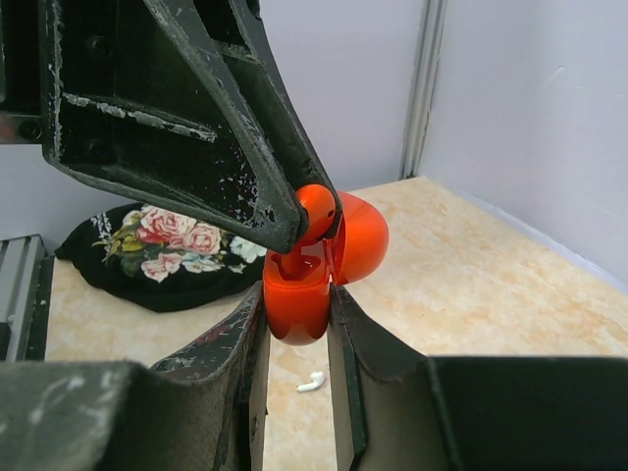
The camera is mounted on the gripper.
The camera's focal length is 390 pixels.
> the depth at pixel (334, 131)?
76.0 centimetres
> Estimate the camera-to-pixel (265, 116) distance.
11.7 centimetres
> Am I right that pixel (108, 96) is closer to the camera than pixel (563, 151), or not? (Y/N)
Y
